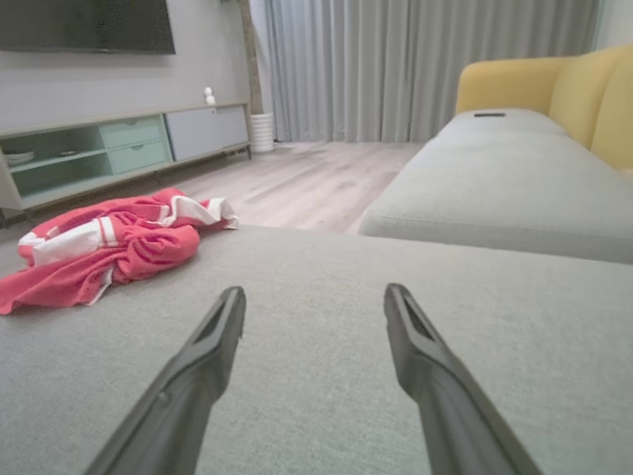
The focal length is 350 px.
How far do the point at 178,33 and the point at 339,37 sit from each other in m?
1.638

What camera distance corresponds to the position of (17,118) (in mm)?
1908

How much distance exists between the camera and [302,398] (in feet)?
0.729

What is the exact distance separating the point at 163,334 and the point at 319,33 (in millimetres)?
4122

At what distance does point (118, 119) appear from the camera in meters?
2.098

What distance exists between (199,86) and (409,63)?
2.021 m

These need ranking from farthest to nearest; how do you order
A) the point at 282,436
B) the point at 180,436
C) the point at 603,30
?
the point at 603,30, the point at 282,436, the point at 180,436

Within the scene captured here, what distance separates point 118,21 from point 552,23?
337.0 centimetres

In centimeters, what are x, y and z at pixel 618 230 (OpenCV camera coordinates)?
(48.4, -1.1, 55.0)

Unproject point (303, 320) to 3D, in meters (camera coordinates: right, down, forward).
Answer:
(-0.012, 0.072, 0.296)

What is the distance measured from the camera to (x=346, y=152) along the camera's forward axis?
3.397m

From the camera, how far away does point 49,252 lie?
371 mm

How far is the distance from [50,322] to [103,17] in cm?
262.0

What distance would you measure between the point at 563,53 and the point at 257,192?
2.903 m

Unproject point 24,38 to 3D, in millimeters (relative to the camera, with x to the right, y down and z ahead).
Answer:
(-1565, -1071, 1836)

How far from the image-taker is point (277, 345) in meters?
0.270

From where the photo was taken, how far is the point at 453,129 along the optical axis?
164.1 cm

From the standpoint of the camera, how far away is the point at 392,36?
11.509ft

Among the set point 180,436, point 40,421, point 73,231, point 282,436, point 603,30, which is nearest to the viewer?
point 180,436

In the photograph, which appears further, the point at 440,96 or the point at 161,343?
the point at 440,96

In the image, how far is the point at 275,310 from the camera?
314mm

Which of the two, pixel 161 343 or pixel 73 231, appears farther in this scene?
pixel 73 231

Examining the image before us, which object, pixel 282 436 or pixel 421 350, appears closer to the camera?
pixel 421 350
